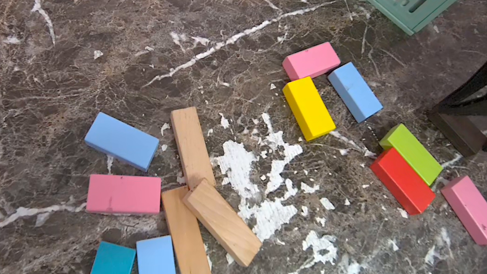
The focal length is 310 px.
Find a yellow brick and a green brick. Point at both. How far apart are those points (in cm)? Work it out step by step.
Yellow brick: pixel (300, 93), depth ~ 32.9 cm
Green brick: pixel (399, 139), depth ~ 33.2 cm
Gap across the image ~ 11.6 cm
Depth gap = 33.2 - 32.9 = 0.3 cm
Straight-line distance = sqrt(gap across the image**2 + depth gap**2) = sqrt(11.6**2 + 0.3**2) = 11.6 cm
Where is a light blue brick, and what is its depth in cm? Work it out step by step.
Pixel: (112, 137)
Opposite edges: (91, 127), (152, 156)
Span in the image = sqrt((152 - 91)**2 + (156 - 127)**2) = 68 px
True span ~ 6.1 cm
Depth = focal length * true span / span in the image = 310 * 6.1 / 68 = 27.8 cm
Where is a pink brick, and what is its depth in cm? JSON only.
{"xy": [473, 211], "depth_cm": 32.0}
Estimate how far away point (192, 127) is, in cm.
29.7
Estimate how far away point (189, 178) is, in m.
0.28
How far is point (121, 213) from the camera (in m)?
0.27
